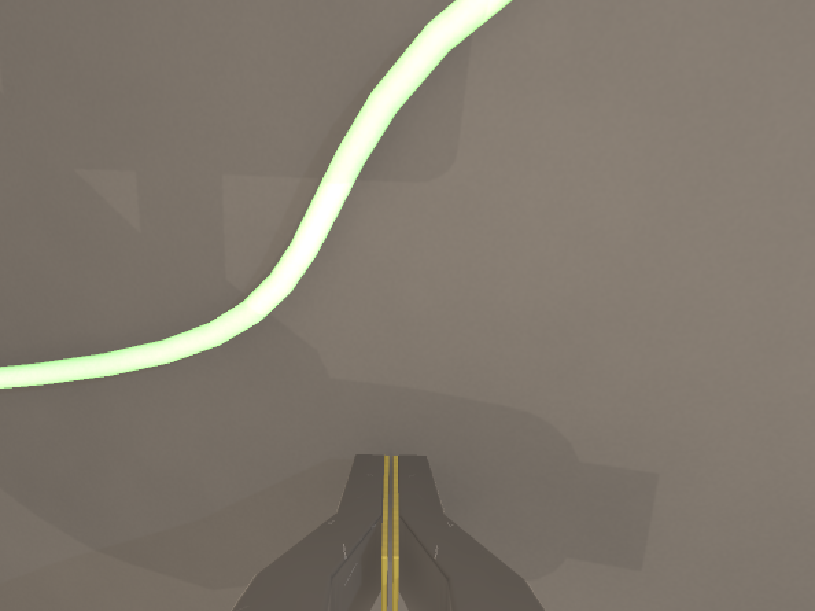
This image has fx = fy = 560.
To center the gripper on the spot at column 192, row 376, go left or right?
Answer: Left
Distance from the jaw tips to the spot at column 100, row 560 along the approach axis? [centimeters]
Answer: 1.7 cm
In image terms, is the spot at column 100, row 560 left of the end effector? Return a boolean.
Answer: True
Determine the vertical component, in the gripper camera image, of the spot at column 100, row 560's offset from the gripper's pointing line. [centimeters]
Answer: 3.5 cm down
Quick one: lateral offset from the jaws to the spot at column 262, row 229? [centimeters]
Answer: 2.3 cm left
Where along the depth axis is the spot at column 262, row 229, counting from the camera? [centimeters]
Answer: 9.7 cm
